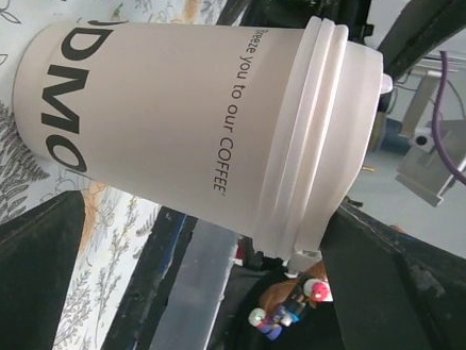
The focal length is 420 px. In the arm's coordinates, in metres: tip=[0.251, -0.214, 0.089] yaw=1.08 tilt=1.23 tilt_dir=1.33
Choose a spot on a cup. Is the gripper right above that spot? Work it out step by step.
Cup: at (204, 120)
Going straight down, the gripper lands at: (157, 191)
Error right in the image ~ 0.001 m
Error up in the image ~ 0.034 m
Image right, in the arm's axes = (cos(yaw), sin(yaw)) = (cos(1.08), sin(1.08)) = (0.471, 0.882)
Image up, in the arm's axes = (-sin(yaw), cos(yaw)) = (-0.882, 0.471)
Move = error right * image right + error up * image up = 0.001 * (0.471, 0.882) + 0.034 * (-0.882, 0.471) = (-0.030, 0.017) m
New position = tip + move = (0.251, -0.214) + (-0.030, 0.017) = (0.221, -0.197) m
Length of the move = sqrt((-0.030)**2 + 0.017**2) = 0.034 m
Lined up (within 0.02 m)? 0.034 >= 0.02, so no
